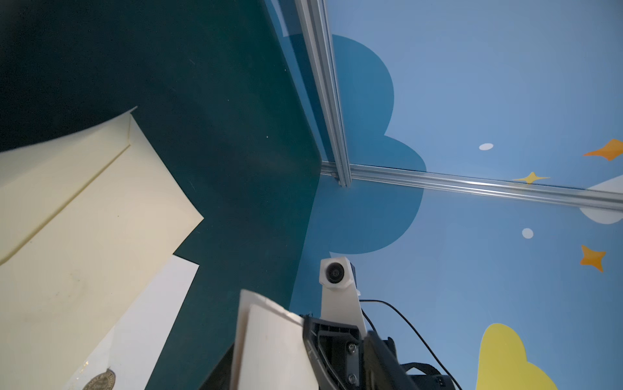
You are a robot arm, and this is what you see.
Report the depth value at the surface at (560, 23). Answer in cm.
27.4
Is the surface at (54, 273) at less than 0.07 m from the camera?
no
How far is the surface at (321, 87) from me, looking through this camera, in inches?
14.1
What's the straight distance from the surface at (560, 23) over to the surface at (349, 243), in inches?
20.8
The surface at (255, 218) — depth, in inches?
14.7
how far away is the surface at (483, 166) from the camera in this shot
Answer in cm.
56.2
